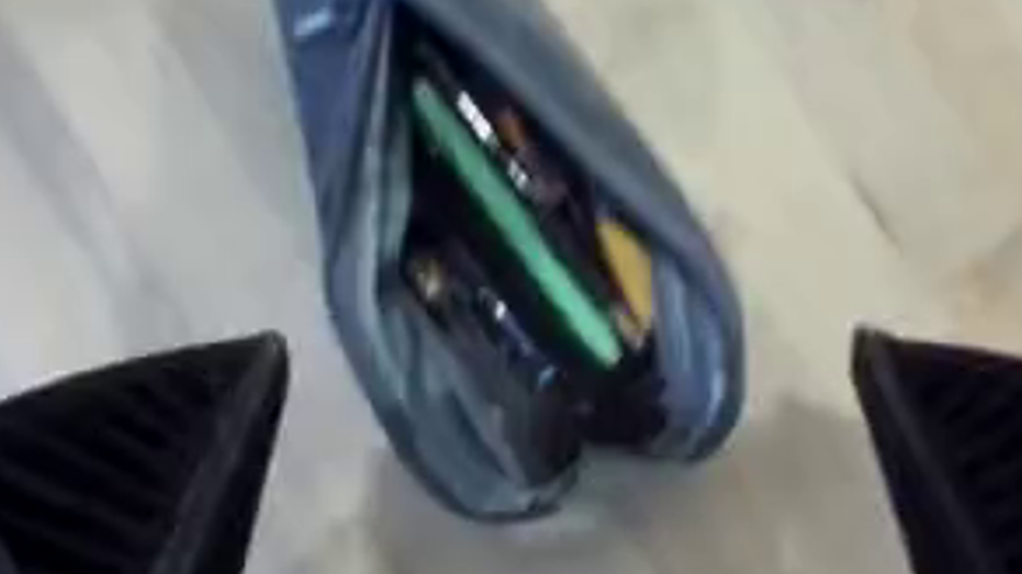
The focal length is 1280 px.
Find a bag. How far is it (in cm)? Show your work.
Pixel: (519, 372)
Edges: (322, 253), (614, 107)
Apparent size = √((614 − 322)² + (253 − 107)²) = 326 px
Real size ≈ 9.7 cm
Depth = focal length × real size / apparent size = 1280 × 9.7 / 326 = 38.1 cm
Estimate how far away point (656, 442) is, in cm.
41.9
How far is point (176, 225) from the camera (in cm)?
45.6
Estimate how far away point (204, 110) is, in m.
0.460
